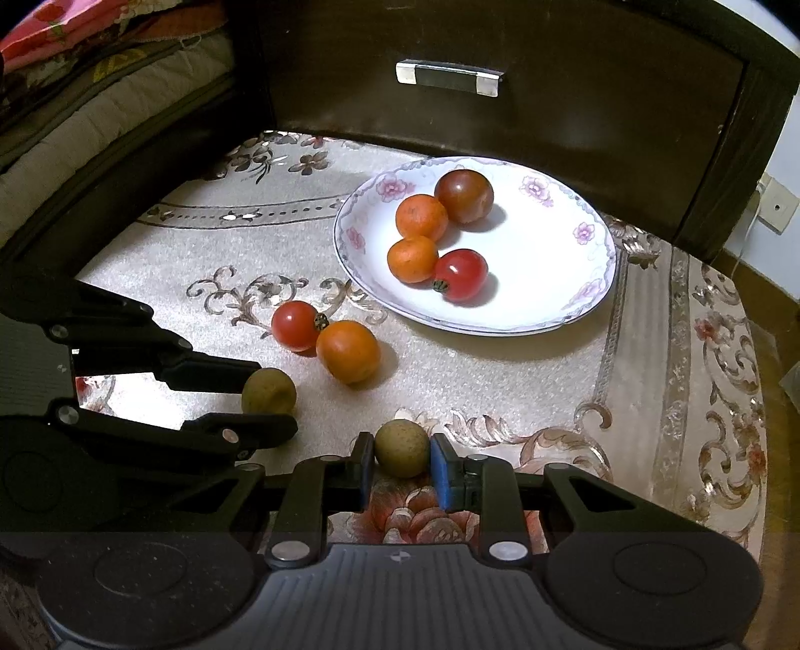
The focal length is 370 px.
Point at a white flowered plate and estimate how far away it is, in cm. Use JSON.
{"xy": [545, 244], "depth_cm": 24.1}
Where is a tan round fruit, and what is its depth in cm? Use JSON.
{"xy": [401, 441], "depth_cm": 14.1}
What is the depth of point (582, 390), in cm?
18.6
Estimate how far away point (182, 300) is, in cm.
23.2
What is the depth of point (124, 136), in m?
0.251
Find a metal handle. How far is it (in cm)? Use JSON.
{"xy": [420, 73], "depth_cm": 24.0}
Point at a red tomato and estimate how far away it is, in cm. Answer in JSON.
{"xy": [459, 274], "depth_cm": 19.8}
